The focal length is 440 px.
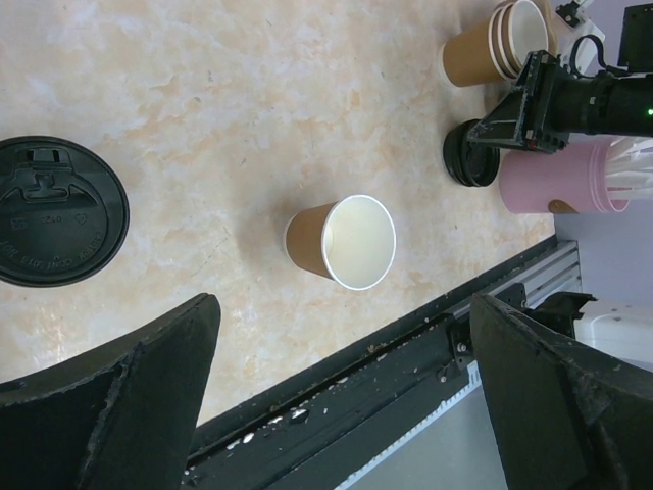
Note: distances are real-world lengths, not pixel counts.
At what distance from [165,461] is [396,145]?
1.639 ft

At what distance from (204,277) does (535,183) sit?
500 millimetres

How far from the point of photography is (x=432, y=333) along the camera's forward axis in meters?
0.603

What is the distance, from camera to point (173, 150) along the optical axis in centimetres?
39.6

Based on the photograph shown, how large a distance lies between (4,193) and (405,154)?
435 mm

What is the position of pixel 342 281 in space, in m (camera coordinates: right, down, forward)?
(0.015, 0.034, 0.419)

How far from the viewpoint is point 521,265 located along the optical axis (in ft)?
2.457

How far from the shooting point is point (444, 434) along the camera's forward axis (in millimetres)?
621

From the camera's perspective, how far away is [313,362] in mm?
492

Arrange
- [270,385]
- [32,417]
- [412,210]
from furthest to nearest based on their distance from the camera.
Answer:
1. [412,210]
2. [270,385]
3. [32,417]

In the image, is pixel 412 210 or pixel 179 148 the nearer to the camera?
pixel 179 148

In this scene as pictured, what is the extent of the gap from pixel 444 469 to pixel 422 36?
1.972 ft

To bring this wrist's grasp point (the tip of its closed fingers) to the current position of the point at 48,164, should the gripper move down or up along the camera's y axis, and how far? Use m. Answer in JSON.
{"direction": "up", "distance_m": 0.065}

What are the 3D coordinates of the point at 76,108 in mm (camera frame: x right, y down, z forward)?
(-197, -107, 351)

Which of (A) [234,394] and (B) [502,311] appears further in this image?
(A) [234,394]

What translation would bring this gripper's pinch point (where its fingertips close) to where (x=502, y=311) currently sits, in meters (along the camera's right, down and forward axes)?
(0.043, -0.001, -0.029)

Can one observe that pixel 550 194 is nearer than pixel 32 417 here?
No

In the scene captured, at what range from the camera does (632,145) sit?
541 mm

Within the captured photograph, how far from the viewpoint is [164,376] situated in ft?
0.348

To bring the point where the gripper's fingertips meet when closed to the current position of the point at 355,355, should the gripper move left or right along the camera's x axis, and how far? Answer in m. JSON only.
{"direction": "right", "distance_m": 0.030}

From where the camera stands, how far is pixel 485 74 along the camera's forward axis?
21.46 inches

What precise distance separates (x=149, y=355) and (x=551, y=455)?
0.088 m

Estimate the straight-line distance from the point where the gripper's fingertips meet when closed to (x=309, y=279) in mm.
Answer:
338

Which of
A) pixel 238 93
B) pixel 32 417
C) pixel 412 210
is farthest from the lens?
pixel 412 210

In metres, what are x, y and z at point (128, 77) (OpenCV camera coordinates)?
(-0.166, -0.140, 0.372)

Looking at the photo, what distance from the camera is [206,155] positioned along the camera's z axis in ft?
1.355

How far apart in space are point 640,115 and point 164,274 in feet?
1.528
